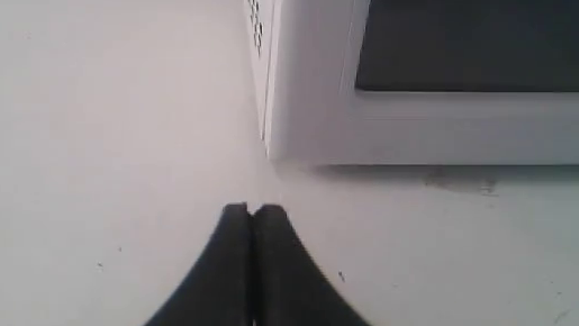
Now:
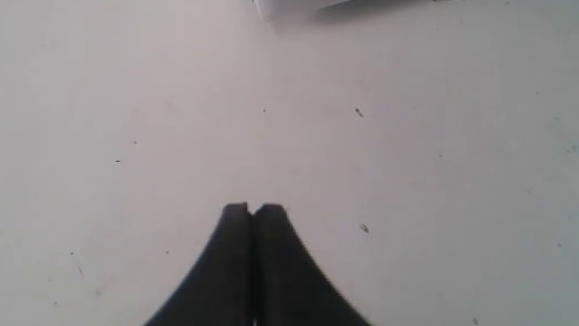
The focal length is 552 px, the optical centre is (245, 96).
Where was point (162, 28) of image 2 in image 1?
[171, 139]
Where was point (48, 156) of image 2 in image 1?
[32, 238]
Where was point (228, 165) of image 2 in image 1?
hidden
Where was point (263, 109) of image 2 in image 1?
hidden
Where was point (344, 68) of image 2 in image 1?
[334, 226]
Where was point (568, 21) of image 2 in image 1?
[543, 239]
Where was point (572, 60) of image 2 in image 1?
[543, 278]
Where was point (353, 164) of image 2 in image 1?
out of view
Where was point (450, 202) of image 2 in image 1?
out of view
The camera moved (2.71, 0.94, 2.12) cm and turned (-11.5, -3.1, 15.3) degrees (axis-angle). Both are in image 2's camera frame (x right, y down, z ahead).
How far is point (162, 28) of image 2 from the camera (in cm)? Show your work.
Match in image 1: (171, 139)
Lens distortion: small
With the camera's turn undone = (171, 139) rotated by (11.5, 3.1, -15.3) degrees = (200, 43)
Parallax in x = 200 − 162 = 38 px
Pixels from centre = 200 − 245 = -45 px
Depth = (focal length × move right − pixels from centre × move ahead) ÷ parallax = (552 × 2.71 − (-45) × 2.12) ÷ 38 = (1495.92 − (-95.4)) ÷ 38 = 1591.32 ÷ 38 = 41.9 cm
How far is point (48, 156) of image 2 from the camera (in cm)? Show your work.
Match in image 1: (32, 238)
Lens distortion: small
With the camera's turn undone = (32, 238) rotated by (11.5, 3.1, -15.3) degrees = (101, 168)
Parallax in x = 101 − 48 = 53 px
Pixels from centre = 101 − 245 = -144 px
Depth = (focal length × move right − pixels from centre × move ahead) ÷ parallax = (552 × 2.71 − (-144) × 2.12) ÷ 53 = (1495.92 − (-305.28)) ÷ 53 = 1801.2 ÷ 53 = 34.0 cm
